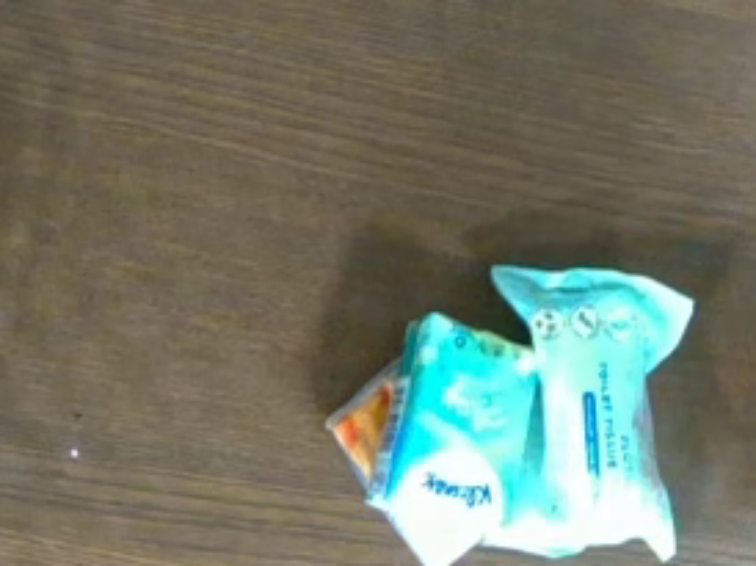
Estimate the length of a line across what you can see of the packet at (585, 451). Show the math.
Real size ≈ 10.9 cm
Edges: (582, 549), (592, 273)
Apparent size = √((592 - 582)² + (549 - 273)²) = 276 px
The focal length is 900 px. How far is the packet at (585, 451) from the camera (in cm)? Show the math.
Distance from the camera = focal length × real size / apparent size = 900 × 10.9 / 276 = 35.5 cm
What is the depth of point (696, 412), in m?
0.391
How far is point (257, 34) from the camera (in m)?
0.400
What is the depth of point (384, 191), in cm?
39.6
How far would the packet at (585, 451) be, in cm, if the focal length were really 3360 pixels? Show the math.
Distance from the camera = focal length × real size / apparent size = 3360 × 10.9 / 276 = 132.7 cm
